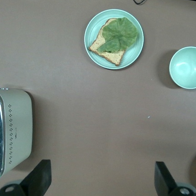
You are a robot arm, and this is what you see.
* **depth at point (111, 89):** 61.9 centimeters
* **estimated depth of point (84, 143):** 63.1 centimeters
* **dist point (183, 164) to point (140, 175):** 15.8 centimeters
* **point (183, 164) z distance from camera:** 59.3 centimeters
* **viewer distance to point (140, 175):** 61.0 centimeters
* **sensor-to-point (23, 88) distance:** 65.2 centimeters
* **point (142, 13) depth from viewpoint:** 60.4 centimeters
